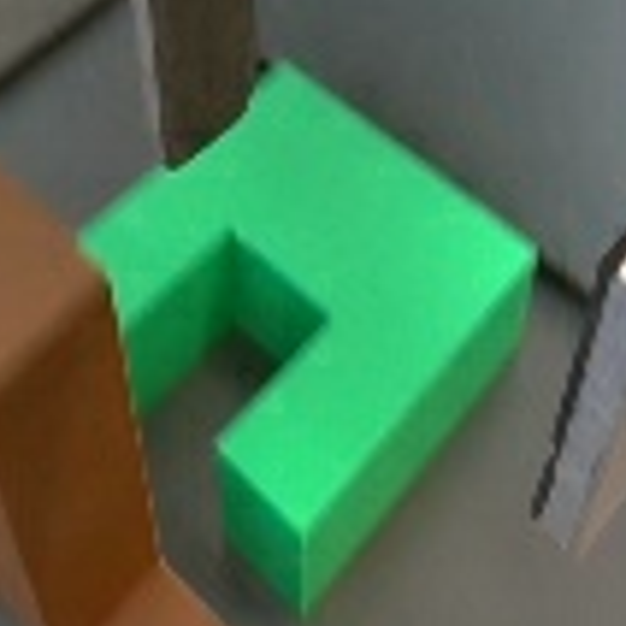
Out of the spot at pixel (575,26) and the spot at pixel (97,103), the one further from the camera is the spot at pixel (97,103).
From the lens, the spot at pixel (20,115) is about 34.7 cm away.
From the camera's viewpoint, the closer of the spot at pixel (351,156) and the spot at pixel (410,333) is the spot at pixel (410,333).
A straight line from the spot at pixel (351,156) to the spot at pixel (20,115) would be 13.3 cm long.
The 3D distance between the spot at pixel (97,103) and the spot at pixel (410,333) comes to 15.8 cm.
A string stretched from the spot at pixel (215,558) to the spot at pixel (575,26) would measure 16.7 cm.
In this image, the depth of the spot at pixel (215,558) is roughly 24.8 cm.
